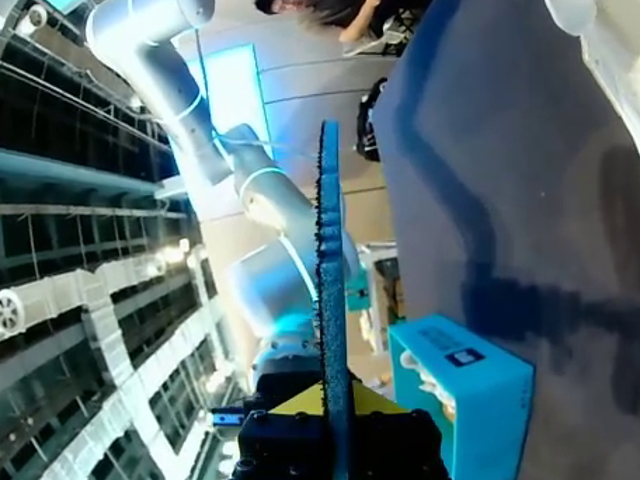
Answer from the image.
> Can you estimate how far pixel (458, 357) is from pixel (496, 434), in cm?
Just about 15.1 centimetres.
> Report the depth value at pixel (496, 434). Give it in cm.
Approximately 31.4 centimetres.
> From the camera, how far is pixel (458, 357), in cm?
Approximately 43.0 centimetres.
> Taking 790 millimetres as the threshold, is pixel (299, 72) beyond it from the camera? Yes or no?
yes
